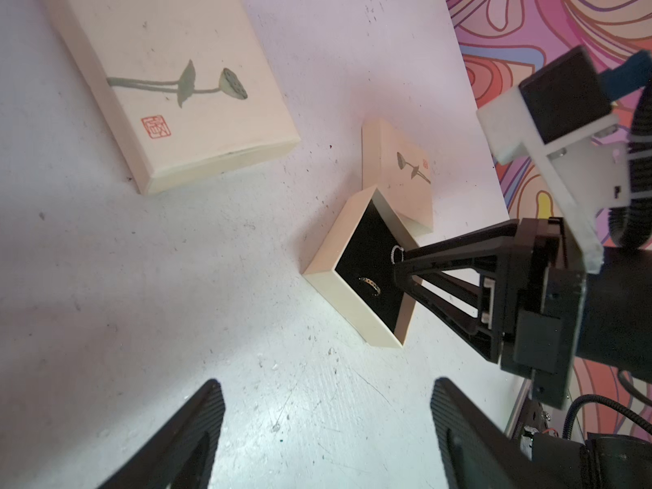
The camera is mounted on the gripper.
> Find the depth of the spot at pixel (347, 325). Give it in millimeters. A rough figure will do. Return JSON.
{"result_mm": 213}
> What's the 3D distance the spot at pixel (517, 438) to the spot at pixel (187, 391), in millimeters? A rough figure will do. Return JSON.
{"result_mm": 422}
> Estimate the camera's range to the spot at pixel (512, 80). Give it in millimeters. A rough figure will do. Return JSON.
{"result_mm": 537}
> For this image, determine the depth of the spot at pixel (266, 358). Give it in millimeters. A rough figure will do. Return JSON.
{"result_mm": 166}
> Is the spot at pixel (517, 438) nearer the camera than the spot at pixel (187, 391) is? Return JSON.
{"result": false}
